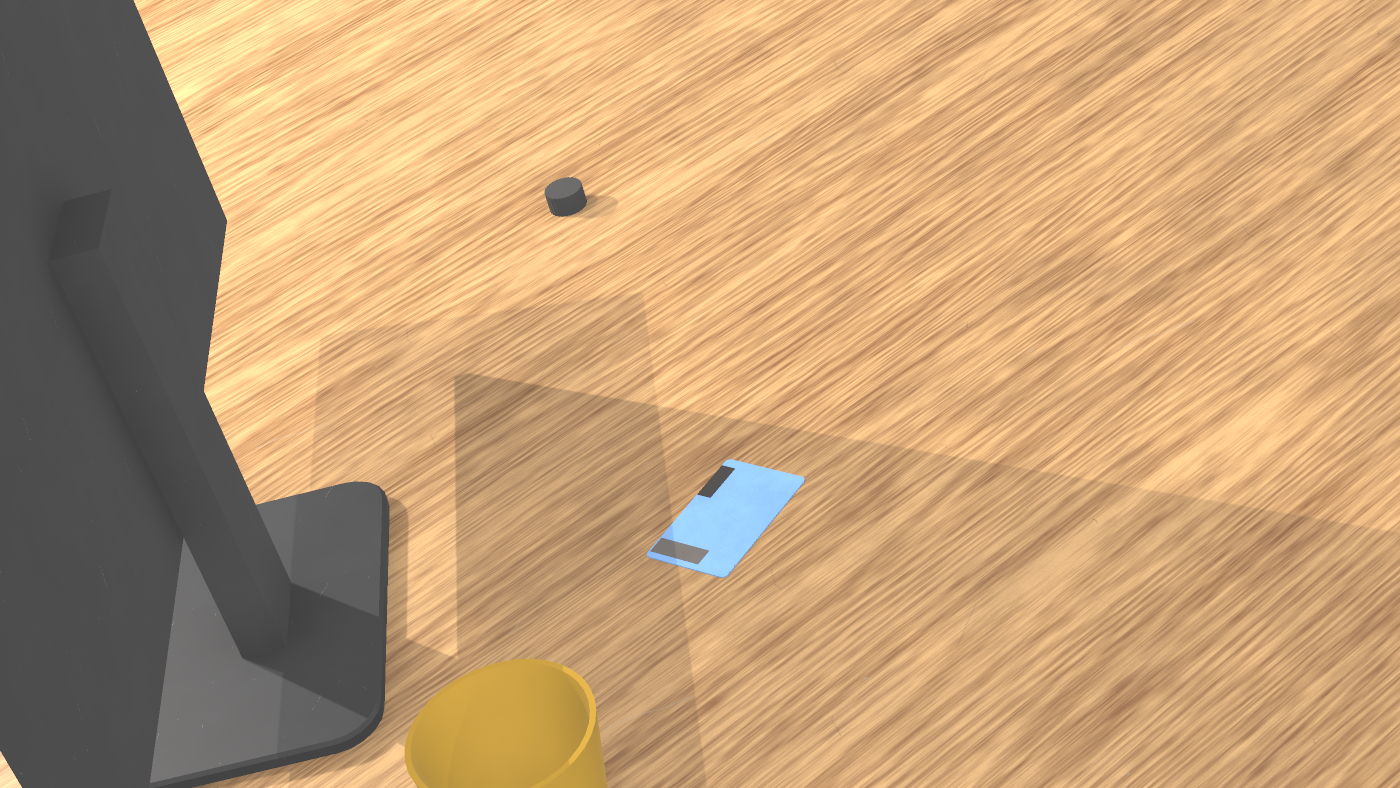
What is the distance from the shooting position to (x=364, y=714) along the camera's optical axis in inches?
47.78

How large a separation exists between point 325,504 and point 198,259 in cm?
16.7

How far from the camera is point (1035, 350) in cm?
134.1

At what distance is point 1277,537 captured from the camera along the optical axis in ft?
3.85

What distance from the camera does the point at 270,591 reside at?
4.155 feet

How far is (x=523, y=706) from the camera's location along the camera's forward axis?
110.9 centimetres

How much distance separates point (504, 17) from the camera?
1831 mm

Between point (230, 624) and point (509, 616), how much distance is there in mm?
151

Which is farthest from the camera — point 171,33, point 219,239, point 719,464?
point 171,33

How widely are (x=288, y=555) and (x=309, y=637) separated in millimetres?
77

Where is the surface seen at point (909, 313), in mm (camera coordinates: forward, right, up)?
(1398, 126, 48)

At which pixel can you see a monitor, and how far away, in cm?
(147, 456), 118.6 cm

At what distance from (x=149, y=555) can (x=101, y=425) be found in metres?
0.07

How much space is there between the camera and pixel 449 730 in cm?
109.9

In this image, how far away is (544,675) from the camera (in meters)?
1.10

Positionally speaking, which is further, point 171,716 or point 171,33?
point 171,33

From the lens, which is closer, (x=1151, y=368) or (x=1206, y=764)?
(x=1206, y=764)

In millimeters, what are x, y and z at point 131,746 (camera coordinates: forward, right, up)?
(1067, -261, -162)
